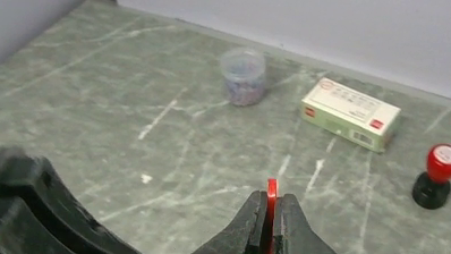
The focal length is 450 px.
**Quick check: width of the white box?**
6.1 cm

**Tell me the width of the small jar in the real world.**
5.6 cm

**What is the depth value of the small jar?**
57.2 cm

